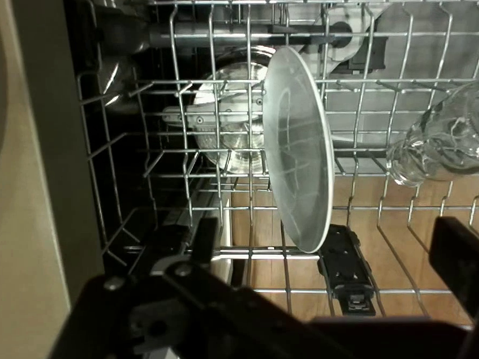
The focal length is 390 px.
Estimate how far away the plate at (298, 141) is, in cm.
35.2
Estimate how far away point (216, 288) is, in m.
0.105
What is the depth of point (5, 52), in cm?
15.0
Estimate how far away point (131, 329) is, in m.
0.108
